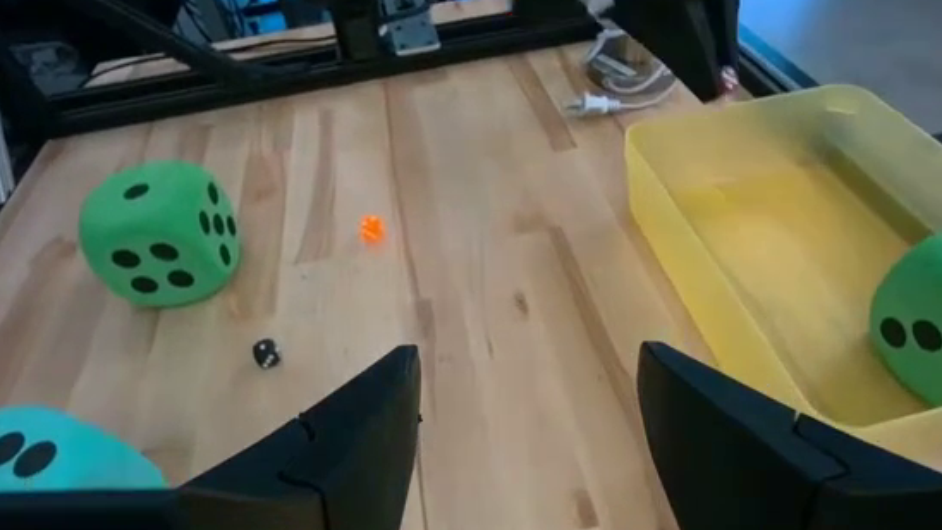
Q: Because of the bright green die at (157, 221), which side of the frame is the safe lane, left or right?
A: right
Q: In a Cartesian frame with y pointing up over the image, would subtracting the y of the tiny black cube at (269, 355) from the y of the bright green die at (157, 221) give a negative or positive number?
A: positive
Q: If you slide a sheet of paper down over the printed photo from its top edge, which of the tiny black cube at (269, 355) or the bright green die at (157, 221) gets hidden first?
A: the bright green die
